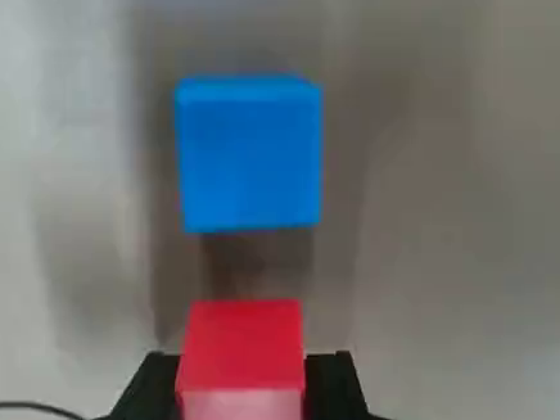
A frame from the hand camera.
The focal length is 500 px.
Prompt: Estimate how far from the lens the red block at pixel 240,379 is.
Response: Around 12.2 cm.

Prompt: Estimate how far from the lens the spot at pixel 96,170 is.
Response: Around 15.4 cm.

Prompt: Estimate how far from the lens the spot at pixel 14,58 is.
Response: Around 14.0 cm.

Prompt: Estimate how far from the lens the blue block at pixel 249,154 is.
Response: Around 12.4 cm.

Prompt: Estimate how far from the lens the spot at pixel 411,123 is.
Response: Around 16.3 cm.

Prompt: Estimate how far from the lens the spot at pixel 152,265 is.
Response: Around 16.7 cm.

